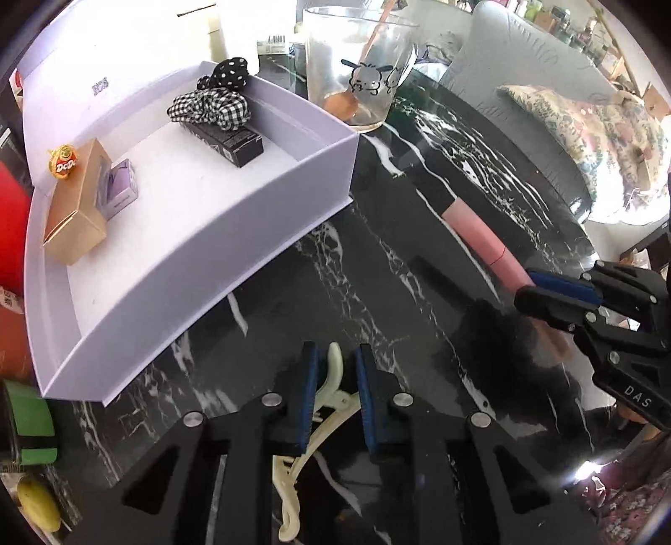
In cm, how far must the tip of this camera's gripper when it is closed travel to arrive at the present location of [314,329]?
1.6

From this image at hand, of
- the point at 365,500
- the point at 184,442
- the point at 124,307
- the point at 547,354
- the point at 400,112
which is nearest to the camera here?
the point at 184,442

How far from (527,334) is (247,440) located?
18.3 cm

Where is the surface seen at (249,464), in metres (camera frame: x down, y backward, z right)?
(0.046, -0.051, -0.021)

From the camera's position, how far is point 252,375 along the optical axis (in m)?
0.12

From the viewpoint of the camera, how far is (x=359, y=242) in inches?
6.22

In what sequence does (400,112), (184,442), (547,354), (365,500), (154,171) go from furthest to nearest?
(400,112), (154,171), (547,354), (365,500), (184,442)

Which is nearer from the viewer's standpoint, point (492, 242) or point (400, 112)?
point (492, 242)

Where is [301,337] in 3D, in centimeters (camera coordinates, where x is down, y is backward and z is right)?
(2.9, -13.5, -1.7)

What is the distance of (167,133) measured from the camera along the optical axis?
18.6 cm

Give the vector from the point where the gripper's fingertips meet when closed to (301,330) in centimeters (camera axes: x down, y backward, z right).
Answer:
(-1.0, -0.6, -1.7)

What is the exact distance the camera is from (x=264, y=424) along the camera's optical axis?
68mm

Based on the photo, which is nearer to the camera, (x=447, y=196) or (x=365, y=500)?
(x=365, y=500)

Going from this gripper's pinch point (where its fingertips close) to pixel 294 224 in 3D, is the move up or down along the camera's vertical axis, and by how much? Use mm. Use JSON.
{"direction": "up", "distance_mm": 68}

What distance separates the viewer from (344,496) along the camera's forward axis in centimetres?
10.4

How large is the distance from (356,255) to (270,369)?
0.08m

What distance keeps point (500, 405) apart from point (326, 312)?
12.8cm

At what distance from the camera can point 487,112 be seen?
34.2 centimetres

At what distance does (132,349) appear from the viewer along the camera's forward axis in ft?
0.33

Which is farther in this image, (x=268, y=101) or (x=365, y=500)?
(x=268, y=101)

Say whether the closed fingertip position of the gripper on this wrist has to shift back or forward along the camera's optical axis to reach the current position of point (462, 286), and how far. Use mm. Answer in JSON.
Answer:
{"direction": "forward", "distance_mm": 22}

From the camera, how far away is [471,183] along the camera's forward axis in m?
0.19

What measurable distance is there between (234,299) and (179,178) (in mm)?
117

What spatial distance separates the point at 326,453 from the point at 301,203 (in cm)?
13.2

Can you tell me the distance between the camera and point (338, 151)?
0.12m

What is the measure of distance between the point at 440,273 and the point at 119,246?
0.754 ft

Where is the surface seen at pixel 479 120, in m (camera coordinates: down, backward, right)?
(-0.207, -0.239, 0.184)
